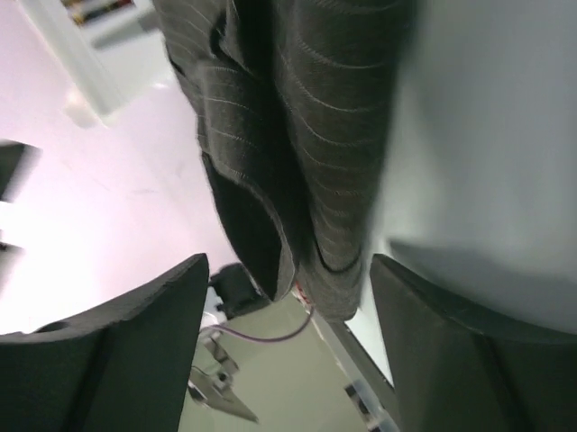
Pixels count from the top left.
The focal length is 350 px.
In camera coordinates, pixel <169, 320> has a depth of 10.2 cm.
In camera coordinates, pixel <32, 211> has a depth of 73.5 cm.
Of pixel <475, 240> and pixel <370, 374>, the more remote from the camera is pixel <370, 374>.
The camera is separated from pixel <497, 335> by 6.4 cm.
Looking through the camera, pixel <49, 210> is about 74.6 cm away.
The distance between the lens and pixel <128, 162> is 76.6 cm.
